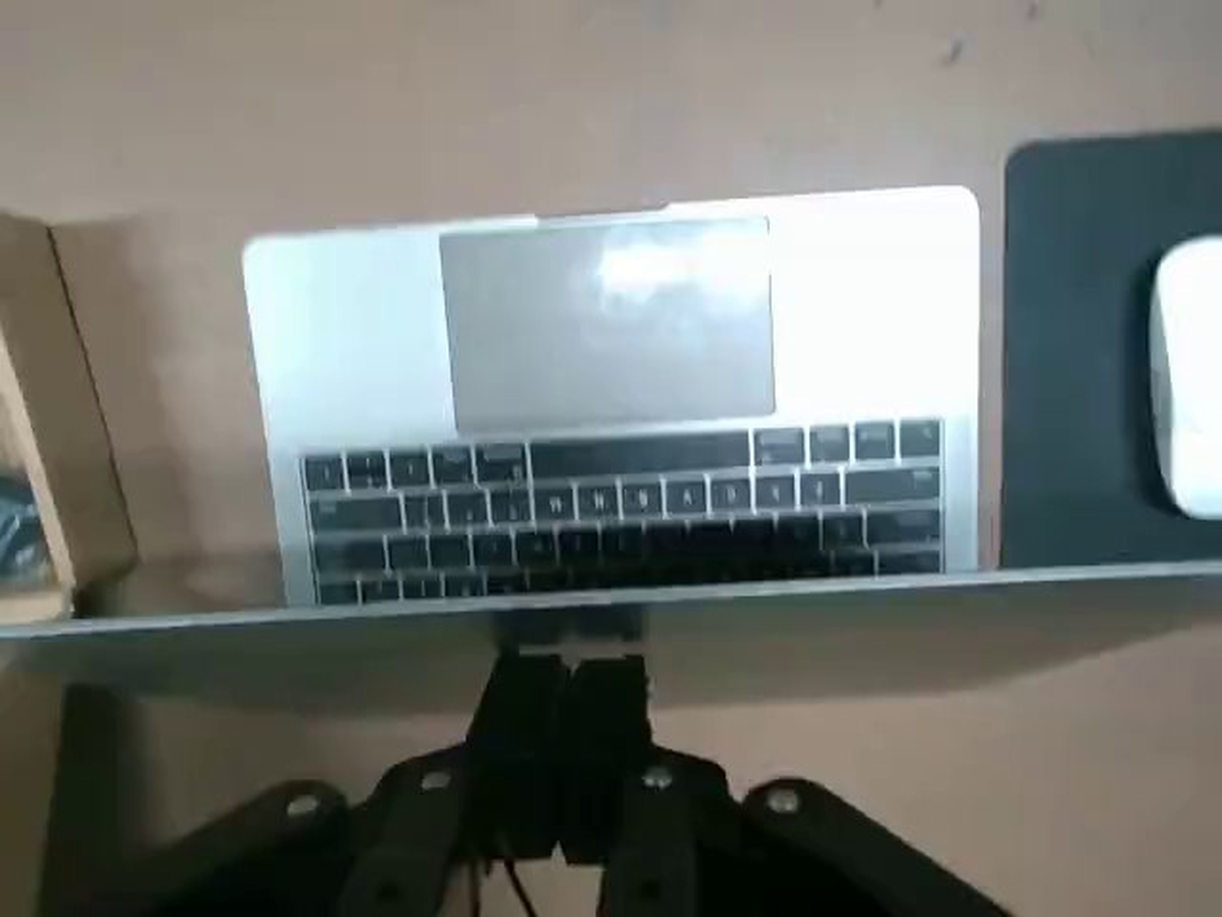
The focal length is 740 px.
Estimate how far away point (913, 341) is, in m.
0.31
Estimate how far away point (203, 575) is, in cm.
33.8
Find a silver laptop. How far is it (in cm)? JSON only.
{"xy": [728, 390], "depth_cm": 31.5}
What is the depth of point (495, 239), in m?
0.31
